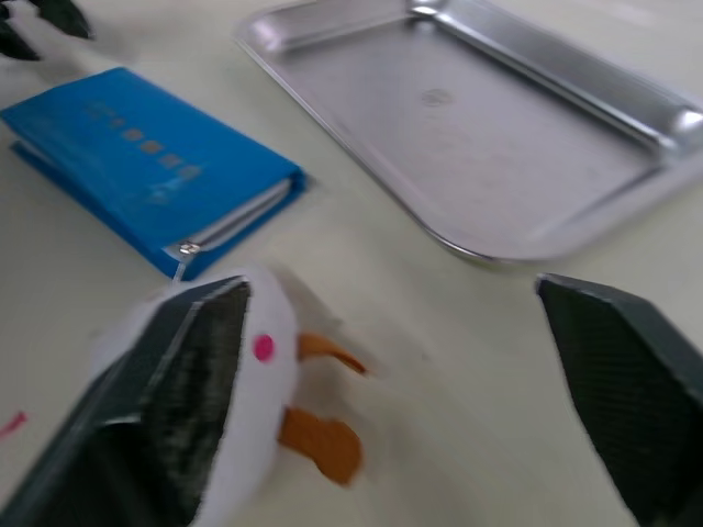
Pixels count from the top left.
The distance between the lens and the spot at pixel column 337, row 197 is twenty-four centimetres.
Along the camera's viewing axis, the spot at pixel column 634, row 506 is seven centimetres out.
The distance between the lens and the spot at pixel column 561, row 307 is nine centimetres.
